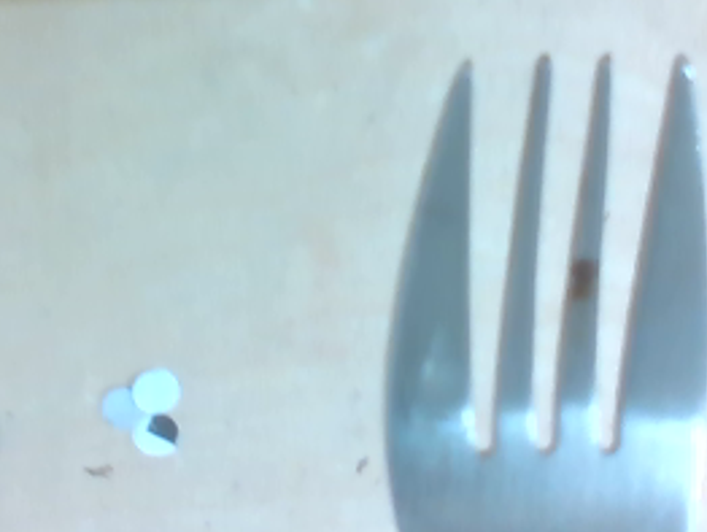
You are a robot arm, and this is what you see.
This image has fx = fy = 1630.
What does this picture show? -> It shows the pronged end of a fork over a pale surface, with a little cluster of small round pieces off to the left.
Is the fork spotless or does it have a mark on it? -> It has a small brown mark on one of its prongs.
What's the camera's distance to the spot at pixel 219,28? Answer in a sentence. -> Relative to the camera, the spot at pixel 219,28 sits at a depth of 12.5 in.
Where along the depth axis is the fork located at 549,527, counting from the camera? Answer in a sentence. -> The scene depth at the fork located at 549,527 is 12.9 in.
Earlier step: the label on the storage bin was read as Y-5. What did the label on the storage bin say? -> The storage bin's label said Y-5.
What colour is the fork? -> The fork is silver.
